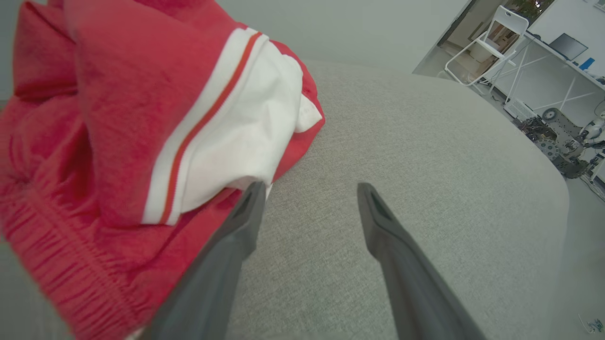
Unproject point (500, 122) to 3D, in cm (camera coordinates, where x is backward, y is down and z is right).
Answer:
(-60.0, -12.6, 52.7)

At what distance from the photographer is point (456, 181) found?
0.298m

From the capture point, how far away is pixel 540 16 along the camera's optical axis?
2.527m

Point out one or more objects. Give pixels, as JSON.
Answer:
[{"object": "white folding chair", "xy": [492, 42]}]

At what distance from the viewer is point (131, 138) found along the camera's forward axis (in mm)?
92

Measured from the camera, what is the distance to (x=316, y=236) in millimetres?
171

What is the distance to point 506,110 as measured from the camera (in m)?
2.636

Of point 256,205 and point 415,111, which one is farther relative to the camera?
point 415,111

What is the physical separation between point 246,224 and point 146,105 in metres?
0.064

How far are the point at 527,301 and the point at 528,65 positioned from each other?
12.217 feet

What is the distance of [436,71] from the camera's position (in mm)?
2543

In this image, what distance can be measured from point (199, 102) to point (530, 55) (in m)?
3.955

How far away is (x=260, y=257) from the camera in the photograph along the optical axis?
5.78 inches

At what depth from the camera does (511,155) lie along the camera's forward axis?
467mm

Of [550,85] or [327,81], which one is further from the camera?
[550,85]

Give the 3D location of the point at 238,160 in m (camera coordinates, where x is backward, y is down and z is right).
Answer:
(-0.115, -0.004, -0.032)

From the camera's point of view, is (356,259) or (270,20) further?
(270,20)

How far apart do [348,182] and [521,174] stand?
0.426m
